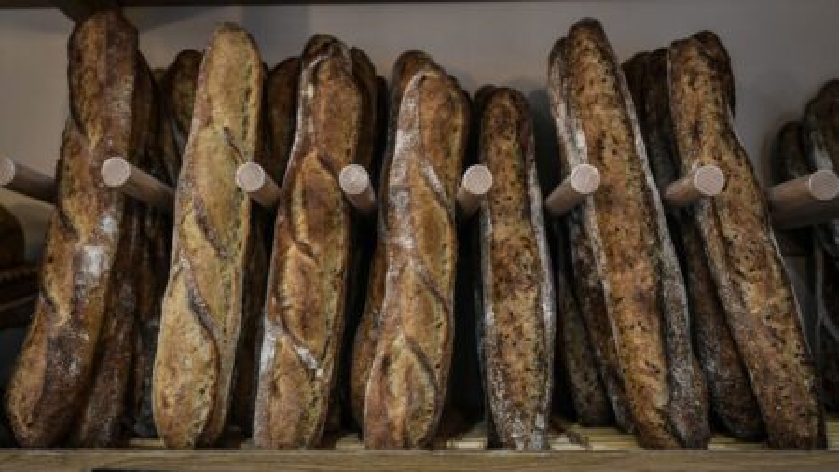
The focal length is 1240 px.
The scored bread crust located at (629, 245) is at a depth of 1.36 m.
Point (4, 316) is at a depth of 1.53 m.
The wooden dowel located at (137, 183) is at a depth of 1.35 m.
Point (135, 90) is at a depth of 1.44 m.
